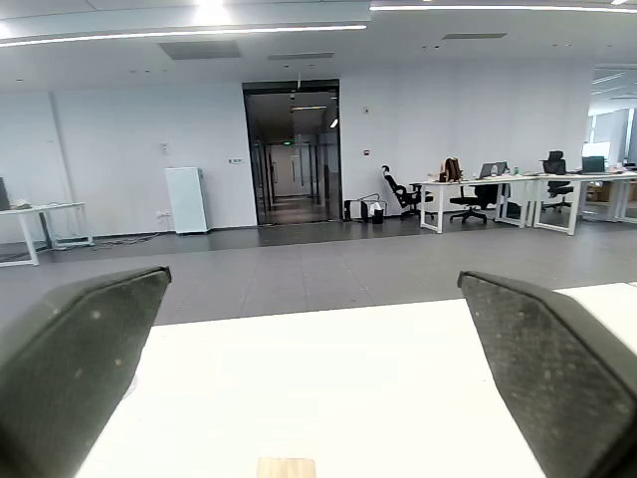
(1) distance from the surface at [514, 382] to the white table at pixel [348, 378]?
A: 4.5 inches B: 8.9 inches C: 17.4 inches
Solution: B
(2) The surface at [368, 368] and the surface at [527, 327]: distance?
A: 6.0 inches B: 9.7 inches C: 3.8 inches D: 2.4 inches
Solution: B
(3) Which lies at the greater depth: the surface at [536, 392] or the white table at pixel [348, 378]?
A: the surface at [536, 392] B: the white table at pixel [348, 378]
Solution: B
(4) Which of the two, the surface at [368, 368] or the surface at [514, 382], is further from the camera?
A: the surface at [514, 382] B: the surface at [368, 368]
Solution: B
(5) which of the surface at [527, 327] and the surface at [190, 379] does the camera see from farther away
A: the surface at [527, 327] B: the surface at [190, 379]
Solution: B
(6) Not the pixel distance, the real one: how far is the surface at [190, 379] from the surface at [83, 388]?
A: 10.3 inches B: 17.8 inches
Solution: A
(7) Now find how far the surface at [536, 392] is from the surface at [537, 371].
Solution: 0.2 inches
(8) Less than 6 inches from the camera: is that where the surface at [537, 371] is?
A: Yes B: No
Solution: A
